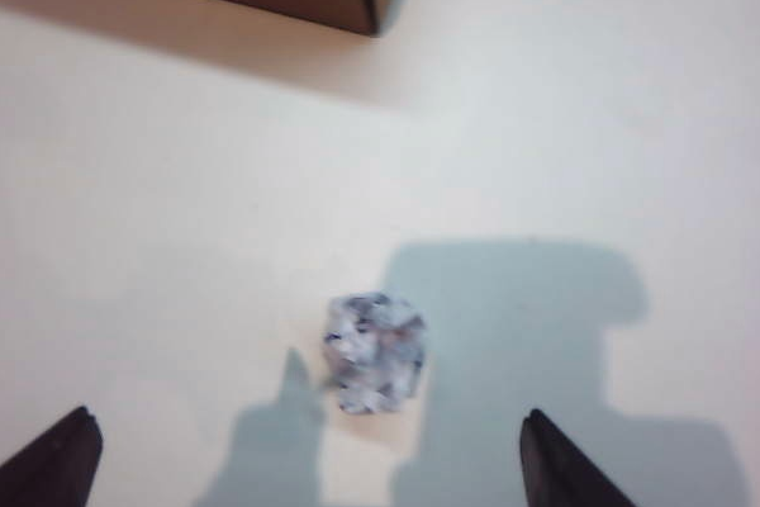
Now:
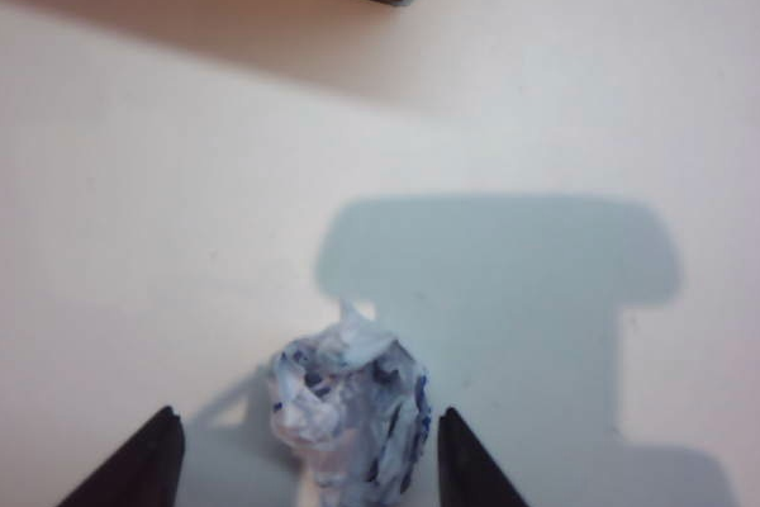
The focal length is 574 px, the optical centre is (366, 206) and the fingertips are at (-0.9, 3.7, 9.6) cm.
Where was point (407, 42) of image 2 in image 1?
[379, 62]
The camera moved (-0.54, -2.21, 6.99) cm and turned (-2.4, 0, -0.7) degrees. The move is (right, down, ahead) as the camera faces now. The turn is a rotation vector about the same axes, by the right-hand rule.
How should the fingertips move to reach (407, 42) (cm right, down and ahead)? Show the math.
In image 1: (379, 62)
Lens distortion: small
Without the rotation = (379, 62) rotated by (2.4, 0, 0.7) degrees = (381, 36)
Shift in x = 381 - 407 = -26 px
Pixels from centre = 381 - 366 = 15 px
Depth = (focal length · move right - pixels from centre · move ahead) / shift = (574 · (-0.54) - 15 · 6.99) / (-26) = (-309.96 - 104.85) / (-26) = -414.81 / (-26) = 16.0 cm
Right of the camera = (x - centre x) · depth / focal length = (407 - 366) · 16.0 / 574 = 1.1 cm
Down from the camera = (y - centre y) · depth / focal length = (42 - 206) · 16.0 / 574 = -4.6 cm
From the fingertips = (right, down, depth) - fingertips = (1.1, -4.6, 16.0) - (-0.9, 3.7, 9.6) = (2.0, -8.3, 6.4) cm
Would closing now pinch that exact spot? no
